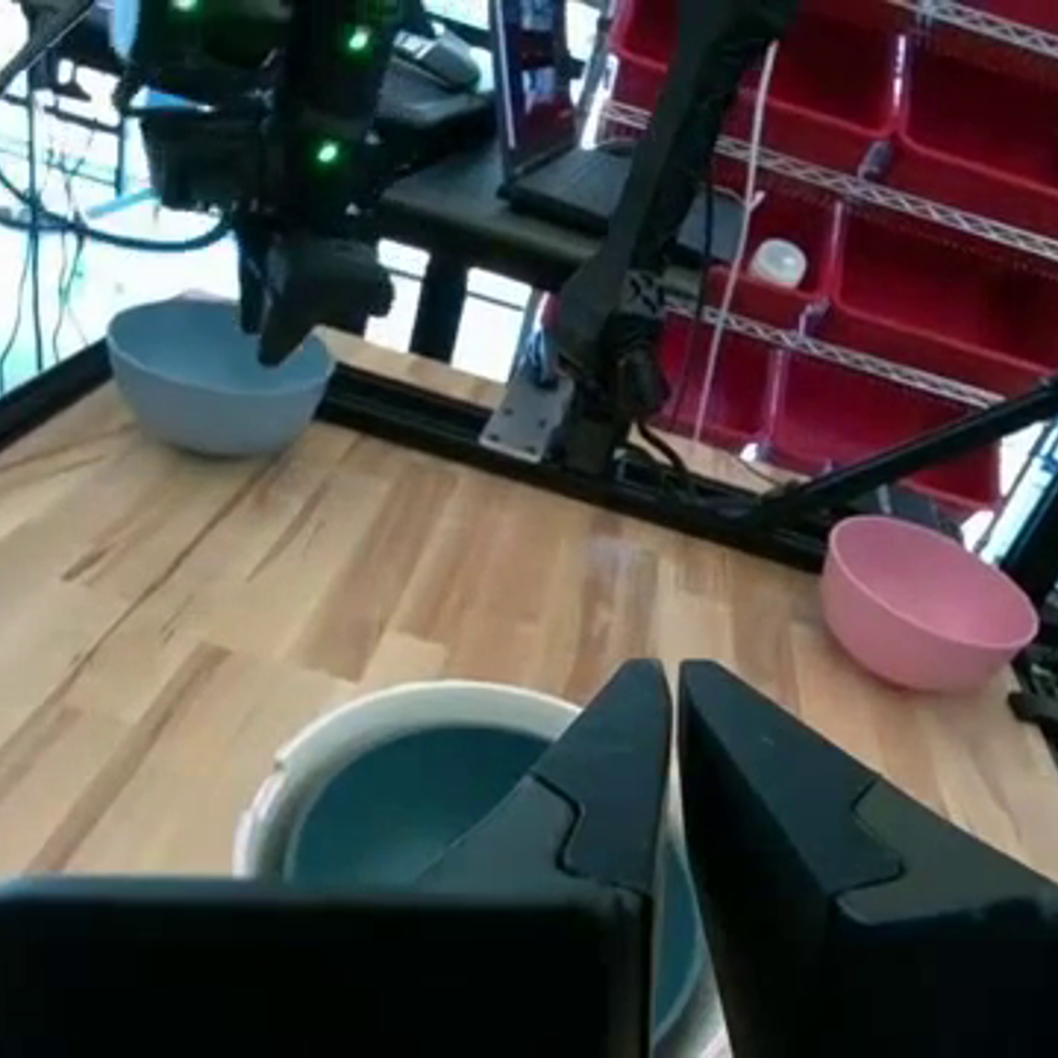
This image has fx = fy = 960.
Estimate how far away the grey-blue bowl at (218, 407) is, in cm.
65.1
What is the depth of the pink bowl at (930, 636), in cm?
60.9
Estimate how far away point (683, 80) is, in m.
0.620
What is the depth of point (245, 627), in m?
0.531
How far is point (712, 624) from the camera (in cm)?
66.6
